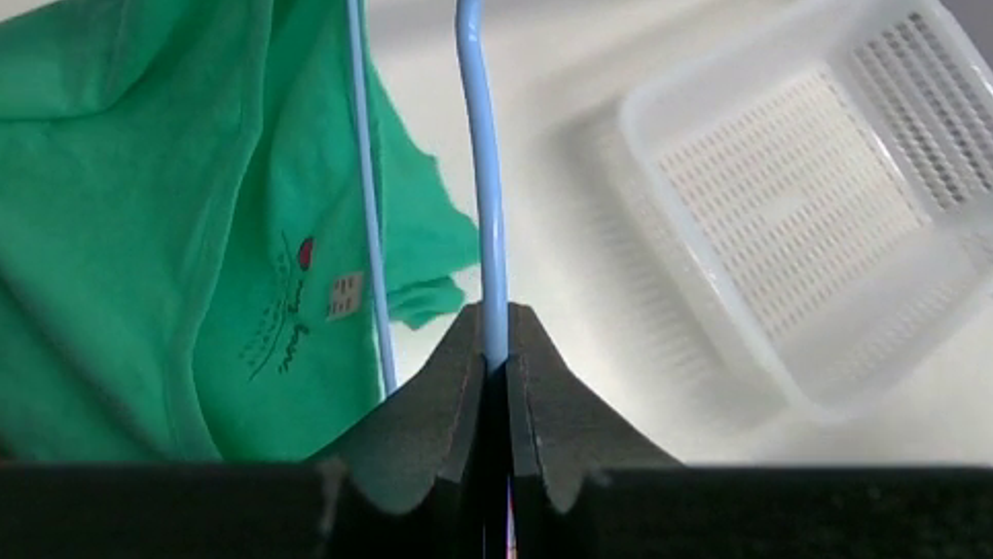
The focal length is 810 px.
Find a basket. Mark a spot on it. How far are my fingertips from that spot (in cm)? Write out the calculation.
Where the fingertips would meet: at (497, 319), depth: about 14.9 cm
Basket: at (852, 183), depth: about 72.2 cm
Forward = object depth - fingertip depth = 72.2 - 14.9 = 57.3 cm
Right of the fingertips: about 31.2 cm
Down from the fingertips: about -5.5 cm
Total distance = sqrt(forward^2 + right^2 + down^2) = sqrt(57.3^2 + 31.2^2 + (-5.5)^2) = 65.5 cm
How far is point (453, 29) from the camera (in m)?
0.643
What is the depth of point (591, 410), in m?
0.094
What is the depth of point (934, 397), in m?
0.685
